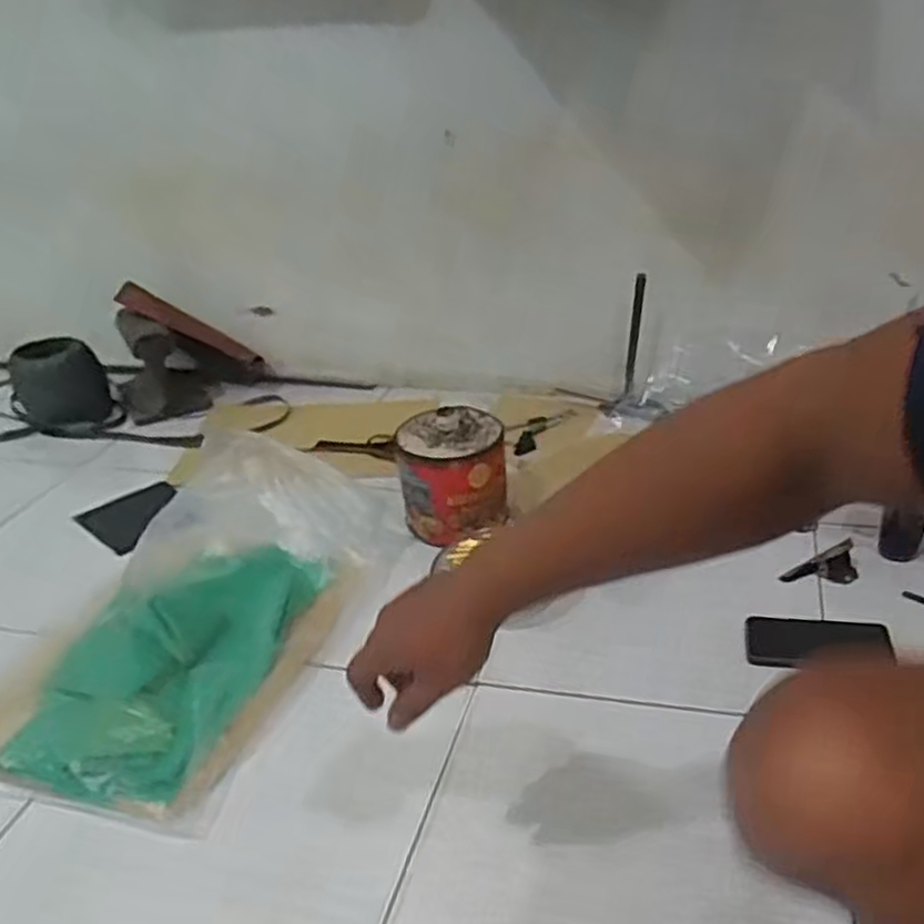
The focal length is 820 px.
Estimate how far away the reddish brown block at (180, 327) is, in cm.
154.5
